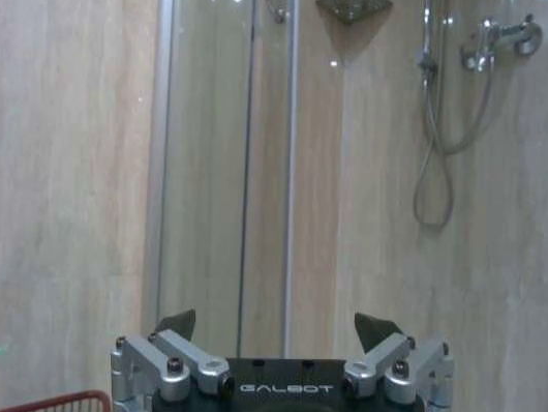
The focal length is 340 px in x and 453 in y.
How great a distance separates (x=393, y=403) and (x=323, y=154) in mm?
1293

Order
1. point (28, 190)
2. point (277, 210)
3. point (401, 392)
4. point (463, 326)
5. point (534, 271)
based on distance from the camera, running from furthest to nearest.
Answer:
point (463, 326) > point (534, 271) > point (28, 190) > point (277, 210) > point (401, 392)

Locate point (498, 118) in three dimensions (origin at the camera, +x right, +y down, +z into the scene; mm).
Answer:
(696, -204, 1071)

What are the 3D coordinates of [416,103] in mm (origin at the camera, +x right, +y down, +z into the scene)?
(521, -285, 1258)

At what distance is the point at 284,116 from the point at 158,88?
445mm

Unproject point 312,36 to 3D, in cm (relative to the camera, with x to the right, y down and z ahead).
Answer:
(15.4, -51.0, 135.8)

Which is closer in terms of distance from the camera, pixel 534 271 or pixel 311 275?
pixel 534 271

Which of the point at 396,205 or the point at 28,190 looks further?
the point at 396,205

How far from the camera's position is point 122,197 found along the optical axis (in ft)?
2.778

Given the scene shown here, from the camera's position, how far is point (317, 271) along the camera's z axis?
1339mm

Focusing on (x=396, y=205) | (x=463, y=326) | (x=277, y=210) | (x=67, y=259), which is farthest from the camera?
(x=396, y=205)

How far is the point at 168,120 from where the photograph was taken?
89.8 cm

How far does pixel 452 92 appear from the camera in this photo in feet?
3.849

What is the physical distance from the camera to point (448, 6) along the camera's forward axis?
121.1cm

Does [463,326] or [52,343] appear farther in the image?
[463,326]

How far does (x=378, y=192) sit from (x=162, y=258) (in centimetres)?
83.8

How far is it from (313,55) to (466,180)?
25.83 inches

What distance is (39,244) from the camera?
72.7 centimetres

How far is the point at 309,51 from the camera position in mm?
1347

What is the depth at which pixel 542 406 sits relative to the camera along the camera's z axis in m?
0.937

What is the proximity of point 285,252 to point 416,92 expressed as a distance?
0.908m

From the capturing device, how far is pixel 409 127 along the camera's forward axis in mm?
1264

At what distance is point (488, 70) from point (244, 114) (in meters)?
0.880
